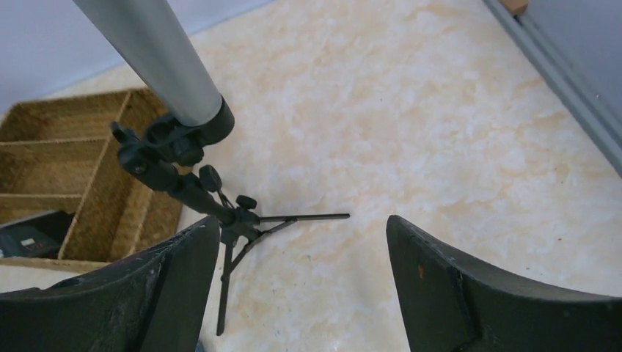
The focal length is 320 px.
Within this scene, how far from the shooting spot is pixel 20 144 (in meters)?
0.49

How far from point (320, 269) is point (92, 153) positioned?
394 millimetres

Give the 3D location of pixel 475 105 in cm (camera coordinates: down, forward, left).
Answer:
(-8.6, 37.1, -19.4)

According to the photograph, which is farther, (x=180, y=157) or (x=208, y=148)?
(x=208, y=148)

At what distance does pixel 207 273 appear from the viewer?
0.421 feet

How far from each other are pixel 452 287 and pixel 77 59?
75.3cm

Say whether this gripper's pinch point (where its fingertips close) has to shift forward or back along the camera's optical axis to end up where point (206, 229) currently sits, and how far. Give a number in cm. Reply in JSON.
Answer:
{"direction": "back", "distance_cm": 2.2}

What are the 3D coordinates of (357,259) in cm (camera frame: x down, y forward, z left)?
(8.6, 33.2, -4.8)

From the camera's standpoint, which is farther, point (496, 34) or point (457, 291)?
point (496, 34)

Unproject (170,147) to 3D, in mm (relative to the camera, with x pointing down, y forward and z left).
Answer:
(-19, 192, 85)

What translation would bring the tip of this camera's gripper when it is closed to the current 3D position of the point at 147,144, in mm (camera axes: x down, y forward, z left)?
(-41, 42, 95)

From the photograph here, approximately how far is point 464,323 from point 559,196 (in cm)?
30.9

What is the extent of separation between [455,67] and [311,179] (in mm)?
234

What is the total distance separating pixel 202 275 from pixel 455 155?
0.31 meters

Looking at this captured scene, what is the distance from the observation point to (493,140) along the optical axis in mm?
347

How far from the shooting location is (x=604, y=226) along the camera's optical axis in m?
0.28

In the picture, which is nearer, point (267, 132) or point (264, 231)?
point (264, 231)

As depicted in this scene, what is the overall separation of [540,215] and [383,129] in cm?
18.5

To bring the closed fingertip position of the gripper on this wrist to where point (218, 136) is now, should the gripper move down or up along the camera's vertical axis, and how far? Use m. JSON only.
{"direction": "up", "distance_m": 0.047}

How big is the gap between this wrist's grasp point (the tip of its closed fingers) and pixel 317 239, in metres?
0.21

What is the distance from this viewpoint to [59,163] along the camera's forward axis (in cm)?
52.1

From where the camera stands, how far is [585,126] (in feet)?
1.07

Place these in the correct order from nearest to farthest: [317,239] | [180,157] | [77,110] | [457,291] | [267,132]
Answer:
[457,291] < [180,157] < [317,239] < [267,132] < [77,110]

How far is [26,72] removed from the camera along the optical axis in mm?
599

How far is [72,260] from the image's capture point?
14.06 inches

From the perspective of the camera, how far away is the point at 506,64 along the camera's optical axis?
38.3 cm

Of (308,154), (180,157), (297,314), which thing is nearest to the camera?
(180,157)
